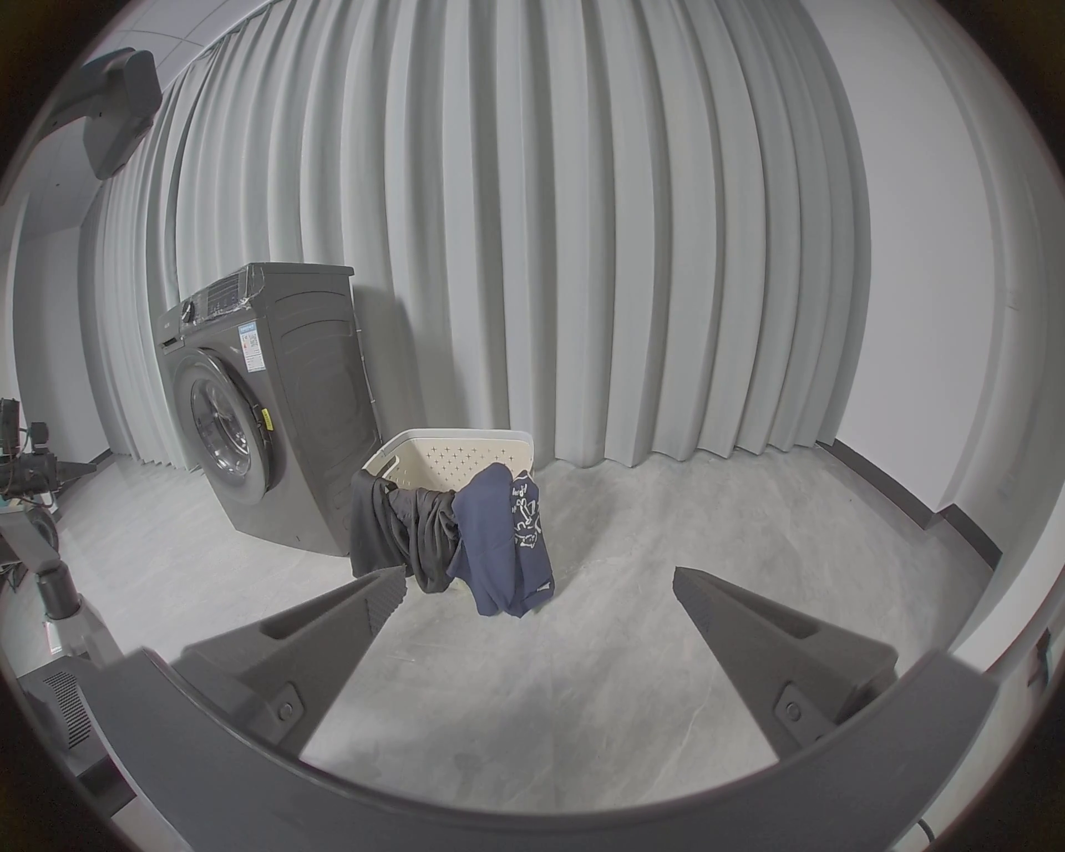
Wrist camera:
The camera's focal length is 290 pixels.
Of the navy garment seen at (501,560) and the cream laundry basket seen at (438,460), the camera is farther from the cream laundry basket.
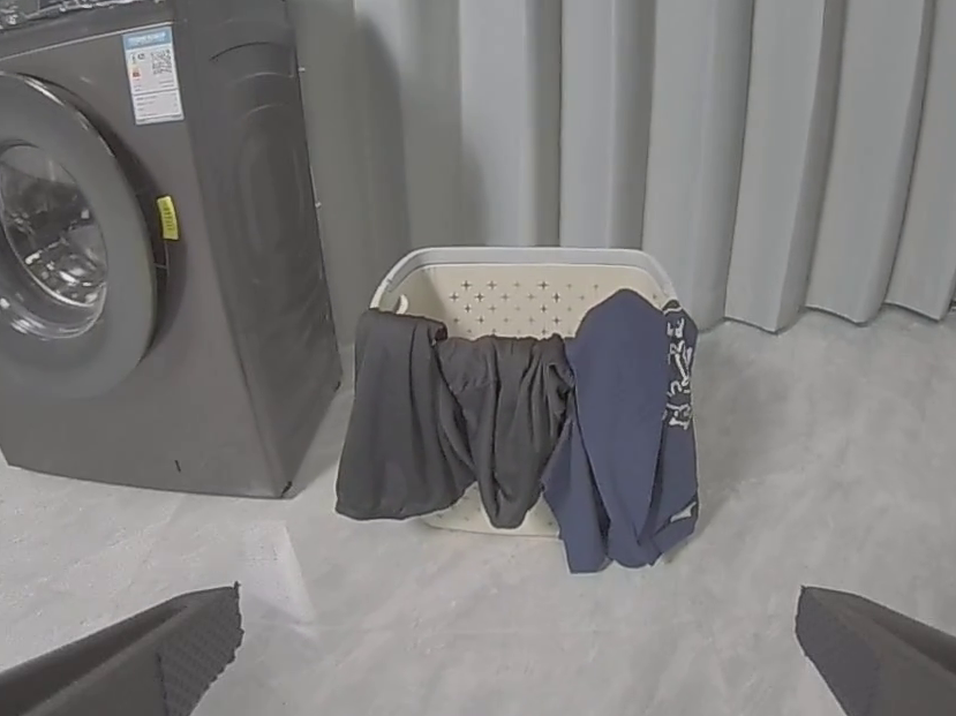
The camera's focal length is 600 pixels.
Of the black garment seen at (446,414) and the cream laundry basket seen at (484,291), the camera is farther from the cream laundry basket.
